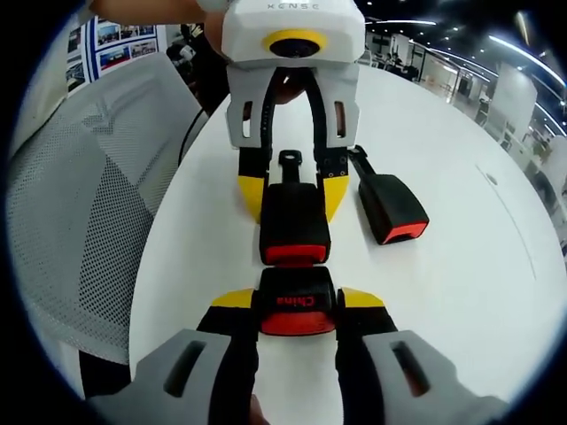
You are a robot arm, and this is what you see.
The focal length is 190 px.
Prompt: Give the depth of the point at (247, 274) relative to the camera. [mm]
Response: I'd estimate 139 mm.

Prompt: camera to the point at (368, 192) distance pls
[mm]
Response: Close to 163 mm.

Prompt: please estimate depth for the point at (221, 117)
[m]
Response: I'd say 0.321 m.

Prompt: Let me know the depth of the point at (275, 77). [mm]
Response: It's roughly 103 mm from the lens.

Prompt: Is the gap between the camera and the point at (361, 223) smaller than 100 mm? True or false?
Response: False.

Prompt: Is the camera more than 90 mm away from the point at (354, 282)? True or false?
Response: True.

